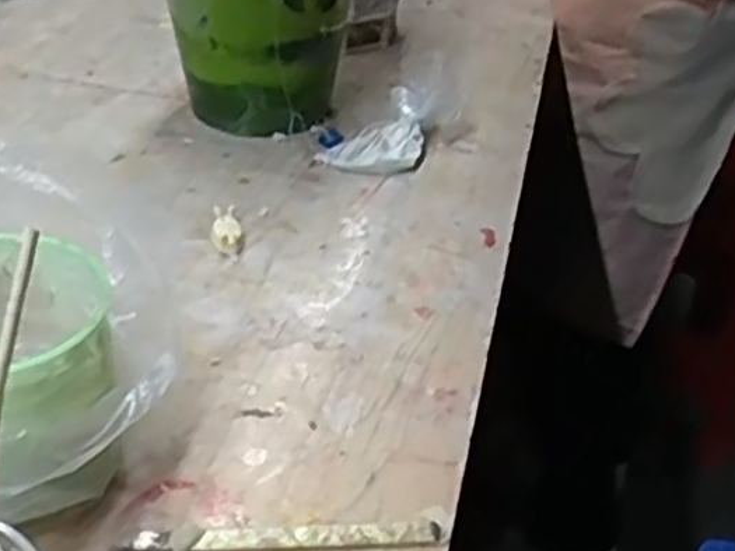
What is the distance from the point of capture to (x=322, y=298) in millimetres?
573

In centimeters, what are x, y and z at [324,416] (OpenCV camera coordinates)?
(-2.3, 7.4, 49.4)

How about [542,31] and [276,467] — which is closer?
[276,467]

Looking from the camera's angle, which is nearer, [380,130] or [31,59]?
[380,130]

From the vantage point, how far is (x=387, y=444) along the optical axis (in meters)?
0.478

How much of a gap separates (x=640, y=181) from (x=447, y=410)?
1.911ft

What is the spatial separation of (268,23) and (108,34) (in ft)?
0.950

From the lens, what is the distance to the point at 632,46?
37.06 inches

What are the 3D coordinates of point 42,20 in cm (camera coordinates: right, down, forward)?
(-31.2, -24.5, 89.4)

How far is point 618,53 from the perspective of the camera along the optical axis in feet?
3.098

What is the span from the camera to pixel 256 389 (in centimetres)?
50.7

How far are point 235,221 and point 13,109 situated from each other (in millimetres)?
248

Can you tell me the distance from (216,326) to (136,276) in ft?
0.306

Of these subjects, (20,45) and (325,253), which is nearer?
(325,253)

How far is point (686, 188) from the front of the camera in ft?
3.363

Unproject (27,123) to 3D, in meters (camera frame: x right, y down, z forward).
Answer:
(-0.263, -0.117, 0.719)

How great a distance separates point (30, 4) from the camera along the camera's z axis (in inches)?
36.19

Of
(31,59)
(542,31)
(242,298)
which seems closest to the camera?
(242,298)

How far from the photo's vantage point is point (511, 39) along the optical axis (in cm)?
92.4

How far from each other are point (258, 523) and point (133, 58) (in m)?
0.540

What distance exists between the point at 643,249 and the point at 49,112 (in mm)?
644

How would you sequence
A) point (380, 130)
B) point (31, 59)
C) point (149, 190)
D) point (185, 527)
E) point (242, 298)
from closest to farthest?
1. point (185, 527)
2. point (242, 298)
3. point (149, 190)
4. point (380, 130)
5. point (31, 59)

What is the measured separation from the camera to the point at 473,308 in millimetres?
575
